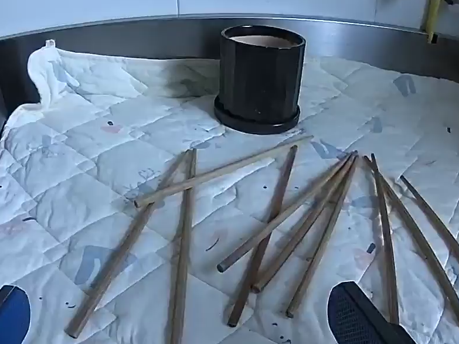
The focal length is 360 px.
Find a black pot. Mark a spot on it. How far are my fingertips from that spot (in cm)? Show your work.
Where the fingertips would meet: at (176, 274), depth ~ 13.1 cm
Black pot: at (262, 60), depth ~ 37.7 cm
Ahead = object depth - fingertip depth = 37.7 - 13.1 = 24.6 cm
Right of the fingertips ~ 9.5 cm
Down from the fingertips ~ -16.8 cm
Straight-line distance = sqrt(ahead**2 + right**2 + down**2) = sqrt(24.6**2 + 9.5**2 + (-16.8)**2) = 31.3 cm
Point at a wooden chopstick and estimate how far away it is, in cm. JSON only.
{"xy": [116, 259], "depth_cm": 27.7}
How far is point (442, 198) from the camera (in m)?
0.32
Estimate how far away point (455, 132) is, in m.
0.43
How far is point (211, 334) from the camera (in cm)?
22.7
